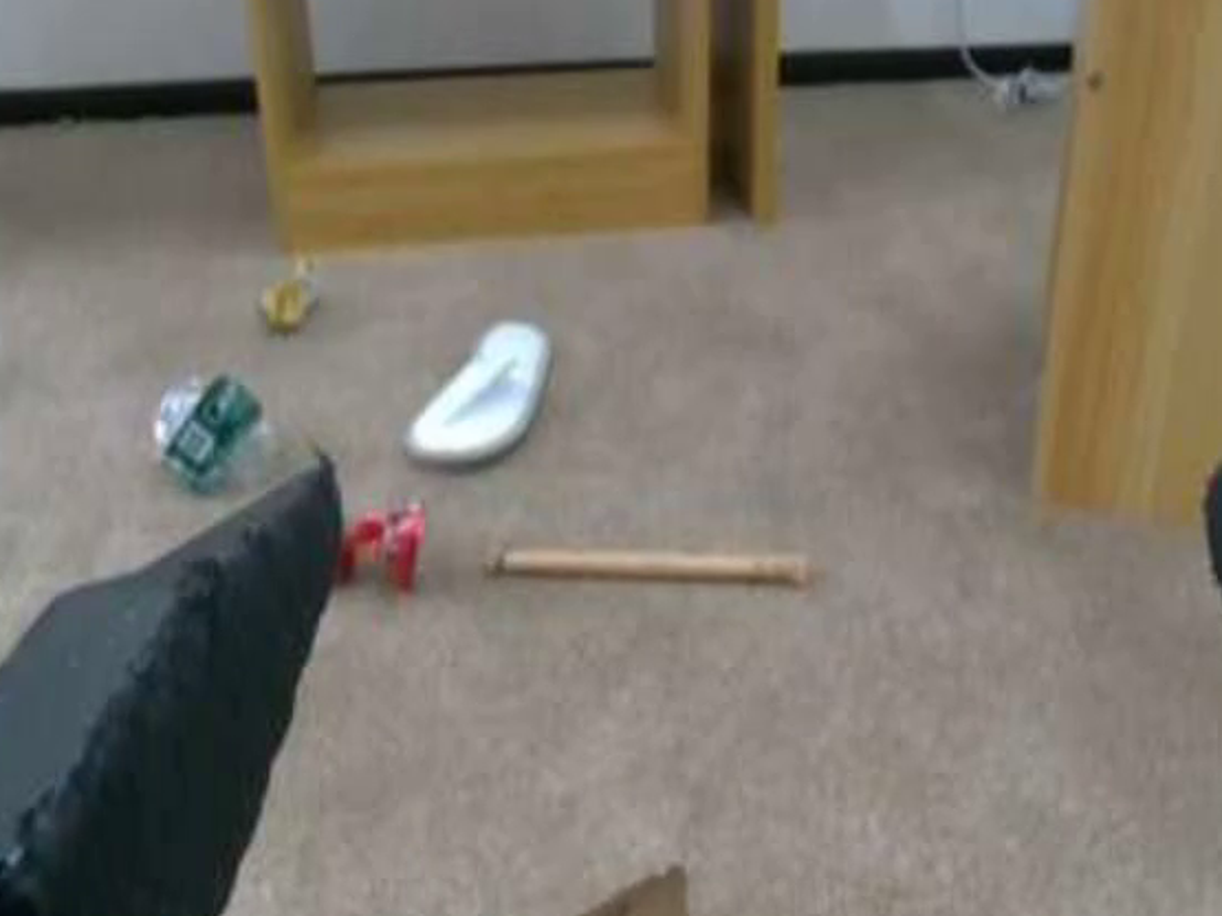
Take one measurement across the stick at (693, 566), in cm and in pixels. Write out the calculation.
Actual span ≈ 26.1 cm
Edge pixels: (492, 560), (809, 571)
Span in the image = √((809 − 492)² + (571 − 560)²) = 317 px
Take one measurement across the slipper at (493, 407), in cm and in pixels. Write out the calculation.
Actual span ≈ 9.2 cm
Edge pixels: (456, 377), (526, 434)
Span in the image = √((526 − 456)² + (434 − 377)²) = 90 px
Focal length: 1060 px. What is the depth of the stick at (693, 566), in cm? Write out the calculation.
Depth = focal length × actual span ÷ span in the image = 1060 × 26.1 ÷ 317 = 87.3 cm
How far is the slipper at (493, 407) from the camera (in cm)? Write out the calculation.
Depth = focal length × actual span ÷ span in the image = 1060 × 9.2 ÷ 90 = 108.4 cm
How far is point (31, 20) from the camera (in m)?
1.83
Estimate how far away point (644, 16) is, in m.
2.00
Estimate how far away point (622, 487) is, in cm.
97.6
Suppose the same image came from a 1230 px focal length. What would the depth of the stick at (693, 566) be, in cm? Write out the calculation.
Depth = focal length × actual span ÷ span in the image = 1230 × 26.1 ÷ 317 = 101.3 cm
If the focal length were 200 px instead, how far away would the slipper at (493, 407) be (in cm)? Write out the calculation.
Depth = focal length × actual span ÷ span in the image = 200 × 9.2 ÷ 90 = 20.4 cm
